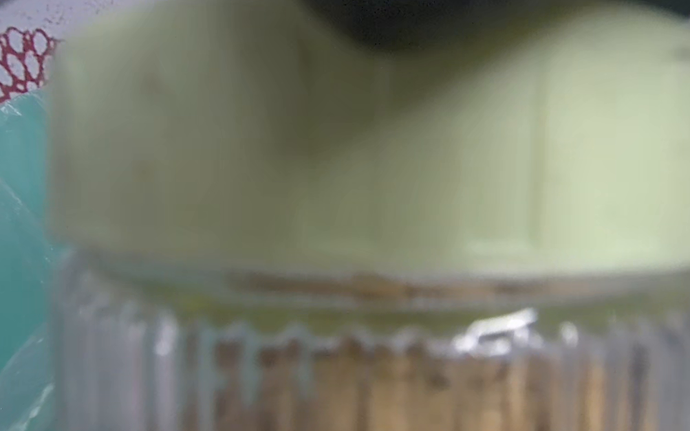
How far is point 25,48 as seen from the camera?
20.48 inches

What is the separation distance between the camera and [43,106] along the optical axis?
0.985 ft

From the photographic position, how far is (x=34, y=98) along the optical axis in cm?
29.9

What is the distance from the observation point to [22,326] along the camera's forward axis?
288mm

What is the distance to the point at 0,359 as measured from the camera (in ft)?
0.91

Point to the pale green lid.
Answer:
(400, 152)
